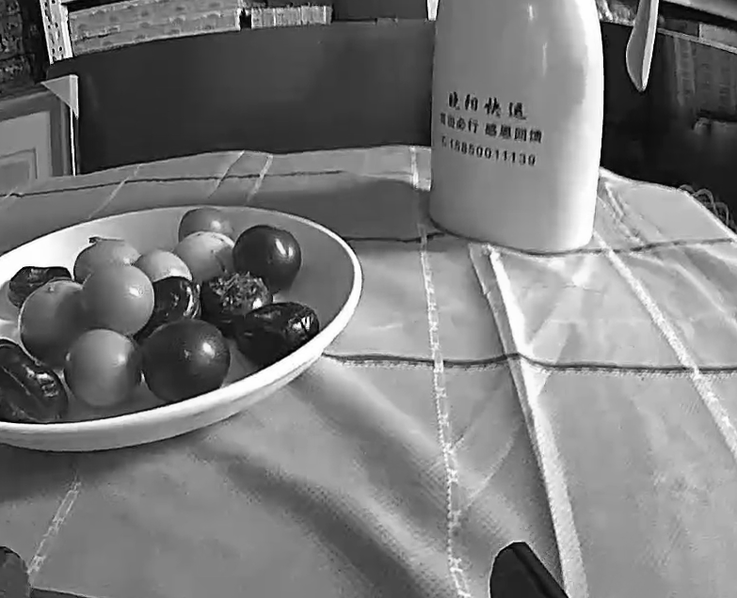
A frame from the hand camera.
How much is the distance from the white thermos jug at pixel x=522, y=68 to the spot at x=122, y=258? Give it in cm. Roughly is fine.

29 cm

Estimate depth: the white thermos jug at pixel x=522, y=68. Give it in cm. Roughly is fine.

38 cm

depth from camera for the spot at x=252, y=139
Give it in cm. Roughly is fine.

117 cm

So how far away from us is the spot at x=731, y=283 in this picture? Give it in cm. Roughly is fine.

37 cm

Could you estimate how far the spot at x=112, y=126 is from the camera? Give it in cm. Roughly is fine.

114 cm

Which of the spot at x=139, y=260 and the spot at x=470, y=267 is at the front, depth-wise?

the spot at x=139, y=260

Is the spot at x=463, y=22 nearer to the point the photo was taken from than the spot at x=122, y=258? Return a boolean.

false

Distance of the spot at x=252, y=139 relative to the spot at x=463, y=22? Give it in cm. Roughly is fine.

85 cm

